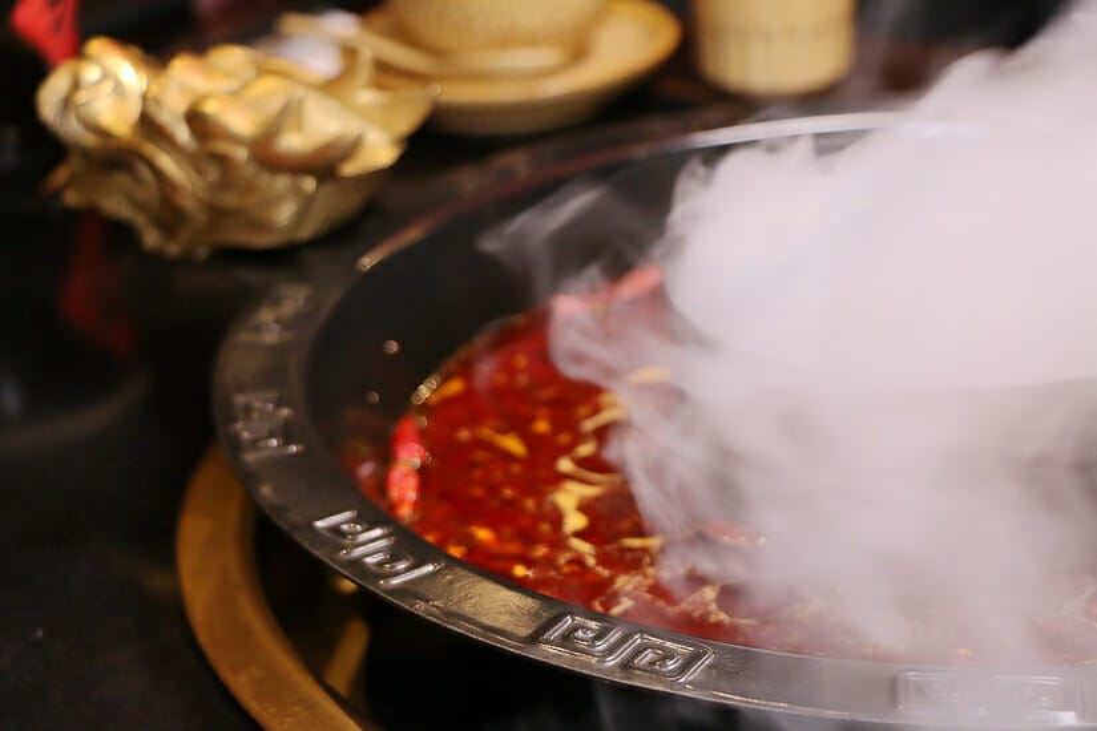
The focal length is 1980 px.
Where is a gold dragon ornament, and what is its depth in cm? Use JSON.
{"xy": [224, 141], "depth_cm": 66.7}
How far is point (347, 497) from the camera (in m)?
0.523
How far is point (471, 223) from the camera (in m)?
0.684
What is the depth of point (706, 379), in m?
0.587
